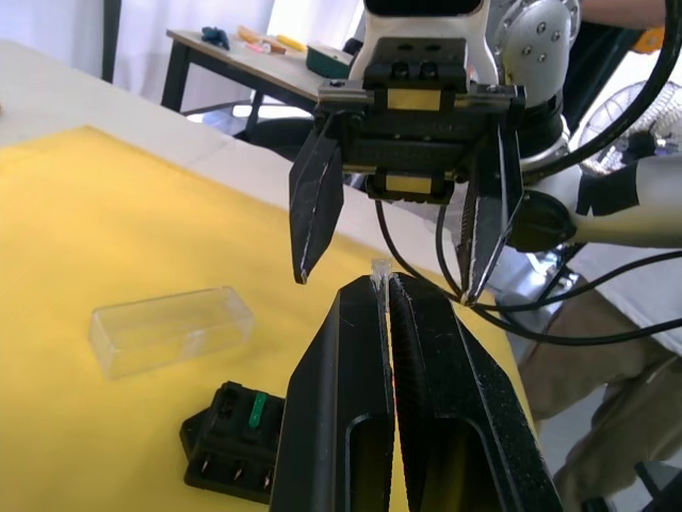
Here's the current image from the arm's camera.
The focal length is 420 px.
Q: Need the closer of the point at column 513, row 196 and the point at column 212, row 344 to the camera.
A: the point at column 513, row 196
Q: Work out how far the point at column 75, row 140 is from the camera's viewpoint. Round it.
A: 0.45m
Q: what is distance of the point at column 421, row 312 to the camera
Round it.
A: 0.08m
Q: Where along the depth axis is the point at column 129, row 160, counting from the camera? Round it.
A: 0.46m
